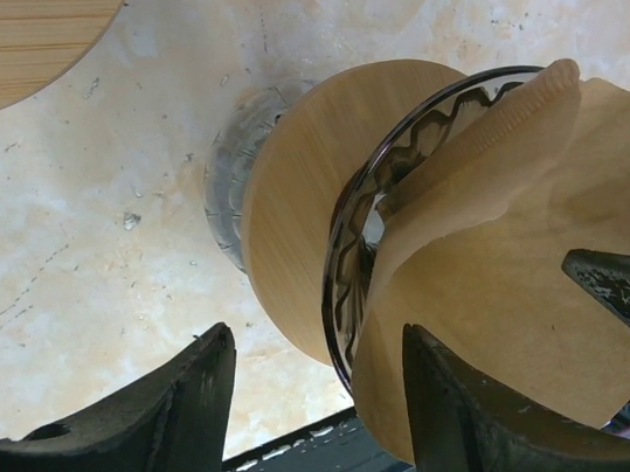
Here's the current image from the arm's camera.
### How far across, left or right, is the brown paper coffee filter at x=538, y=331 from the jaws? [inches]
Right 2.9 inches

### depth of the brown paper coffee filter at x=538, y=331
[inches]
6.7 inches

